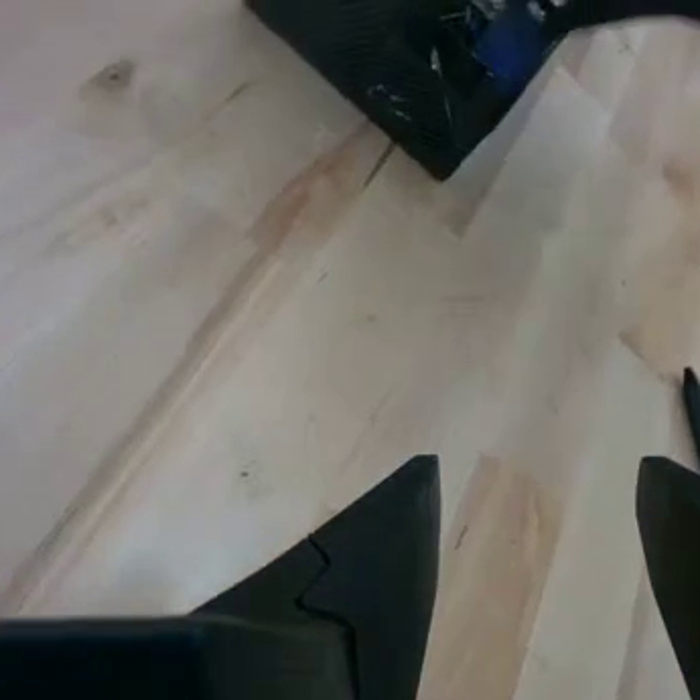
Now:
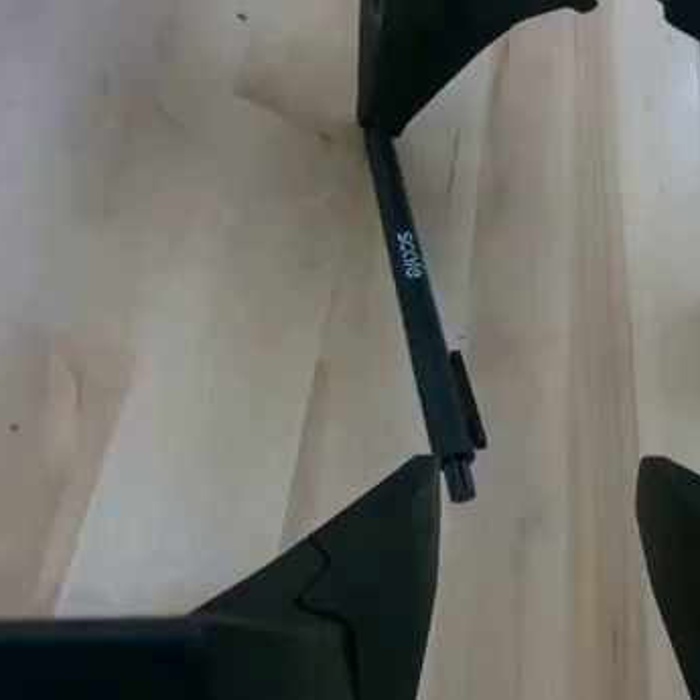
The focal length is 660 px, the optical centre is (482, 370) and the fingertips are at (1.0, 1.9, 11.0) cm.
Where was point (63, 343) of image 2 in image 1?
[535, 489]
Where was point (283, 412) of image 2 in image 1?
[628, 579]
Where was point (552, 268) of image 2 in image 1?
out of view
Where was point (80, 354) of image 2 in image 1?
[541, 497]
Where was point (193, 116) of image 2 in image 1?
[598, 351]
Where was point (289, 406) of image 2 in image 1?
[631, 577]
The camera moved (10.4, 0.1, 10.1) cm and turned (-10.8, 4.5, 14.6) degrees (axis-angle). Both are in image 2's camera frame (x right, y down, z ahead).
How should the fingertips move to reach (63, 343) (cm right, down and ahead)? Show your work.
Match in image 1: (535, 489)
Lens distortion: small
With the camera's turn undone = (535, 489) rotated by (10.8, -4.5, -14.6) degrees = (495, 354)
Shift in x = 495 − 63 = 432 px
Pixels from centre = 495 − 482 = 13 px
Depth = (focal length × move right − pixels from centre × move ahead) ÷ shift = (660 × 10.4 − 13 × 10.1) ÷ 432 = (6864 − 131.3) ÷ 432 = 6732.7 ÷ 432 = 15.6 cm
Right of the camera = (x − centre x) × depth ÷ focal length = (63 − 482) × 15.6 ÷ 660 = -9.9 cm
Down from the camera = (y − centre y) × depth ÷ focal length = (343 − 370) × 15.6 ÷ 660 = -0.6 cm
From the fingertips = (right, down, depth) − fingertips = (-9.9, -0.6, 15.6) − (1.0, 1.9, 11.0) = (-10.9, -2.5, 4.6) cm
Would the fingertips close on that exact spot? no
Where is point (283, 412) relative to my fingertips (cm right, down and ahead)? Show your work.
Match in image 1: (628, 579)
Lens distortion: small
With the camera's turn undone = (628, 579) rotated by (10.8, -4.5, -14.6) degrees = (601, 413)
Shift in x = 601 − 283 = 318 px
Pixels from centre = 601 − 482 = 119 px
Depth = (focal length × move right − pixels from centre × move ahead) ÷ shift = (660 × 10.4 − 119 × 10.1) ÷ 318 = (6864 − 1201.9) ÷ 318 = 5662.1 ÷ 318 = 17.8 cm
Right of the camera = (x − centre x) × depth ÷ focal length = (283 − 482) × 17.8 ÷ 660 = -5.4 cm
Down from the camera = (y − centre y) × depth ÷ focal length = (412 − 370) × 17.8 ÷ 660 = 1.1 cm
From the fingertips = (right, down, depth) − fingertips = (-5.4, 1.1, 17.8) − (1.0, 1.9, 11.0) = (-6.4, -0.8, 6.8) cm
Would the fingertips close on that exact spot? no
